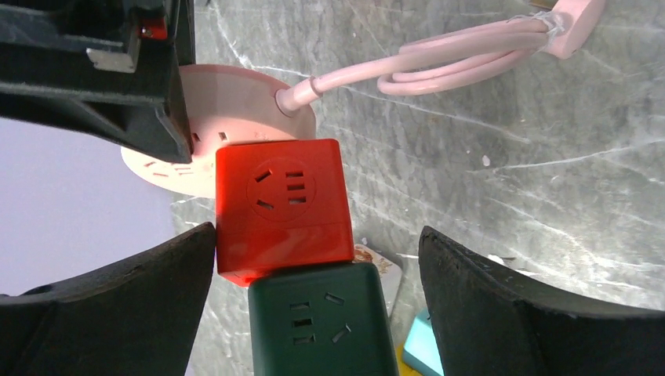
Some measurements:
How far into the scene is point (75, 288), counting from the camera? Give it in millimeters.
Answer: About 75 mm.
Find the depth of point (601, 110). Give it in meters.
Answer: About 0.210 m.
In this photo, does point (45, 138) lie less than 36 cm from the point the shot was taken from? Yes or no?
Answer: No.
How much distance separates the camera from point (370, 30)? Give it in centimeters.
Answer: About 31.2 cm.
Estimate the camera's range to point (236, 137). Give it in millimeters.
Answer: About 152 mm.
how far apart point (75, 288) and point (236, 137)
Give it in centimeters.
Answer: About 9.1 cm.
